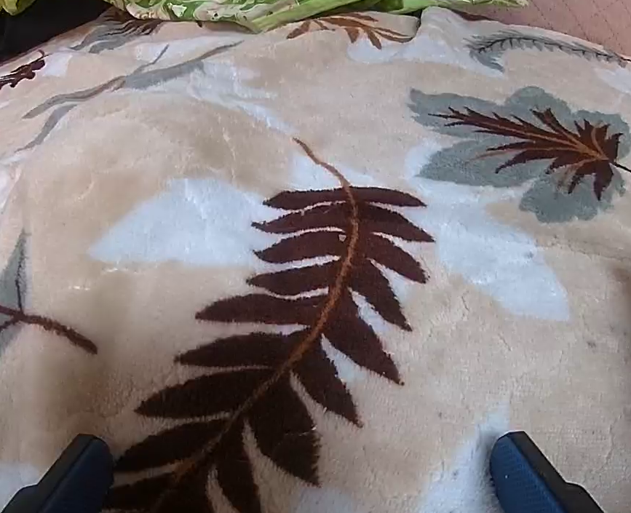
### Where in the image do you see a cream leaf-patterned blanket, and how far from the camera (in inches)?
(249, 193), 6.2 inches

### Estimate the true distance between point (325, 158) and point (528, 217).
3.4 inches

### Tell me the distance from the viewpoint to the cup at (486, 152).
not found

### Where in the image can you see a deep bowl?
not in view

